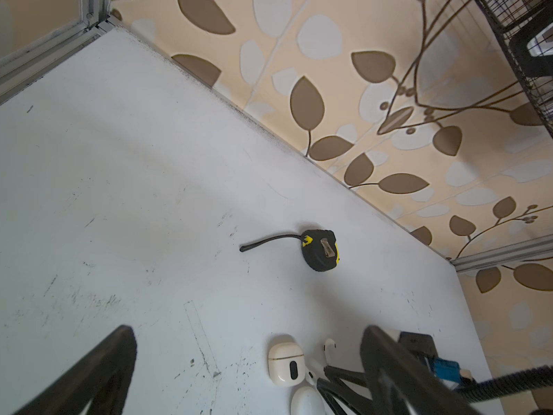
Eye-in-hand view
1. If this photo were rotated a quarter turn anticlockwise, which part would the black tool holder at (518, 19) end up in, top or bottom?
top
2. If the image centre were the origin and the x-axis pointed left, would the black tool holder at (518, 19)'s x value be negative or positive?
negative
